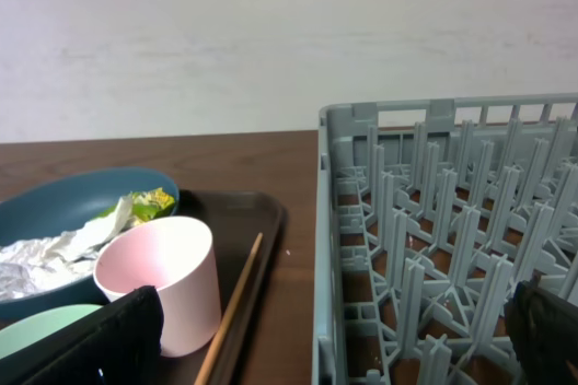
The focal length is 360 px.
[request] Do I correct left or right to get aligned with the pinkish-white cup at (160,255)?
[reply] left
[request] Looking at this frame, how far are the fingertips from the wooden chopstick in m? Number only.
[reply] 0.212
[request] How big is the gap between the gripper tips and the black tray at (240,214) in m? Number only.
[reply] 0.336
[request] Measure how far the dark-blue bowl-plate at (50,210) is from the gripper's fingertips. Answer in m. Number only.
[reply] 0.429
[request] how far ahead of the gripper tips is the pinkish-white cup along its axis
Answer in m. Number only.
[reply] 0.155
